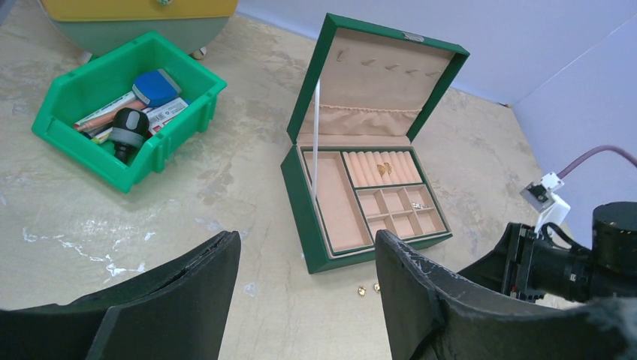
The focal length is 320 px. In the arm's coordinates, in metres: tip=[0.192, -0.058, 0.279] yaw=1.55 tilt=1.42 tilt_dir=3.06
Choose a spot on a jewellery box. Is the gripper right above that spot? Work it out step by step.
Jewellery box: at (383, 70)
Where the gripper would land: (216, 326)
Gap right in the picture ≈ 0.141 m
Gap up in the picture ≈ 0.308 m
Picture right, in the arm's axes = (cos(yaw), sin(yaw)) = (cos(1.55), sin(1.55)) = (0.021, 1.000)
Picture up, in the arm's axes = (-sin(yaw), cos(yaw)) = (-1.000, 0.021)
Move = gap right * picture right + gap up * picture up = 0.141 * (0.021, 1.000) + 0.308 * (-1.000, 0.021) = (-0.305, 0.147) m
Goal = tip + move = (0.192, -0.058) + (-0.305, 0.147) = (-0.113, 0.089) m
Length of the move = sqrt((-0.305)^2 + 0.147^2) = 0.339 m
Lined up (within 0.02 m)? 0.339 >= 0.02, so no
